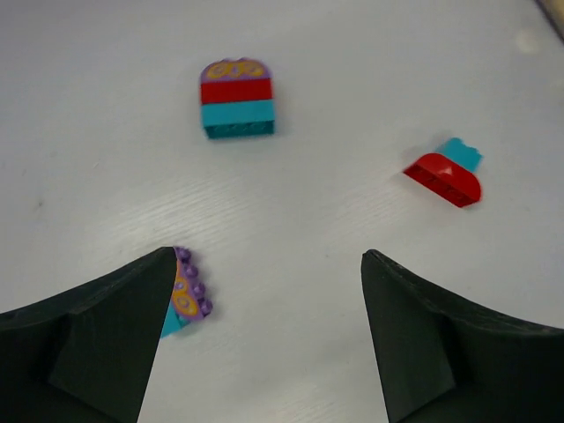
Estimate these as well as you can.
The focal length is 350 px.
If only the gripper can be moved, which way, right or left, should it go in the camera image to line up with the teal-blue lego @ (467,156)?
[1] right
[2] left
1
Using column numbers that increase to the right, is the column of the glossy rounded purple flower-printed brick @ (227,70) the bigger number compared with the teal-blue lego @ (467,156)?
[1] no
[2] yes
1
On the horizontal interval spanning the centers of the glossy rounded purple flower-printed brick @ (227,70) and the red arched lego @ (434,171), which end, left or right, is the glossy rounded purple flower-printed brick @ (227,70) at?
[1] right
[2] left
2
